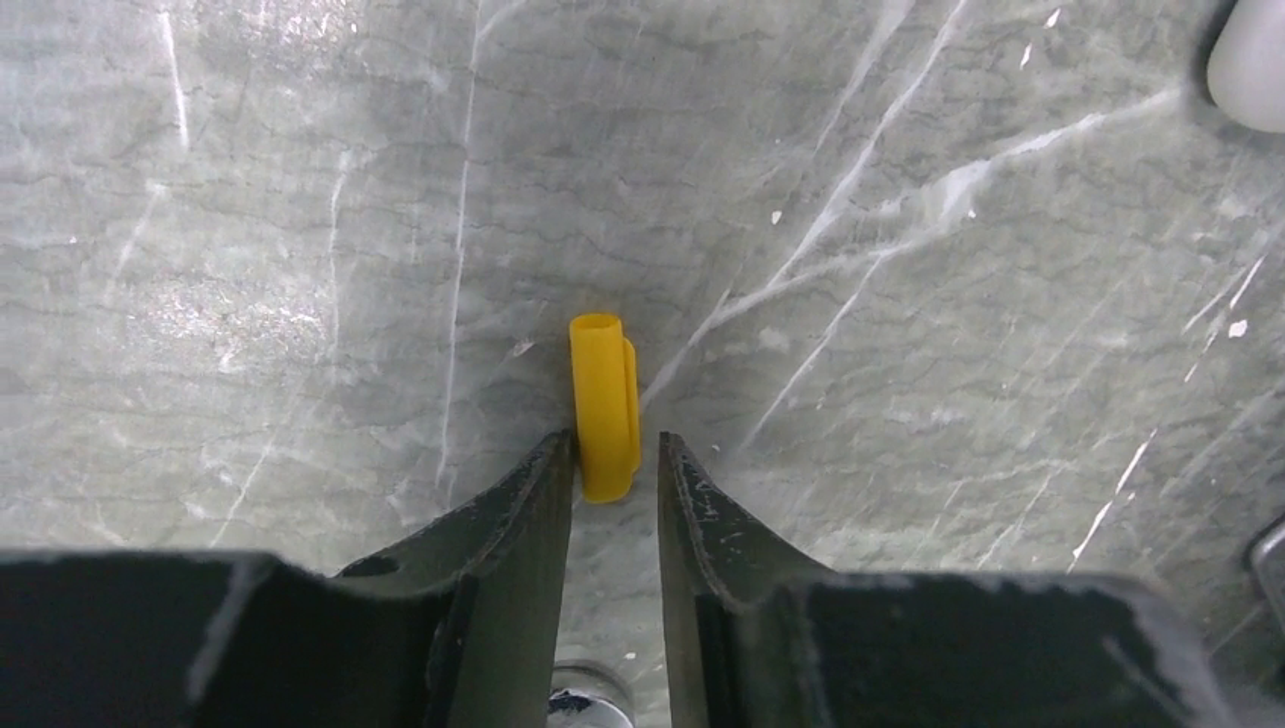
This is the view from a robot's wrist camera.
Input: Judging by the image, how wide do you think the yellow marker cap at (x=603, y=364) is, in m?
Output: 0.013m
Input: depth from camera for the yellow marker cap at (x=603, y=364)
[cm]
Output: 13.9cm
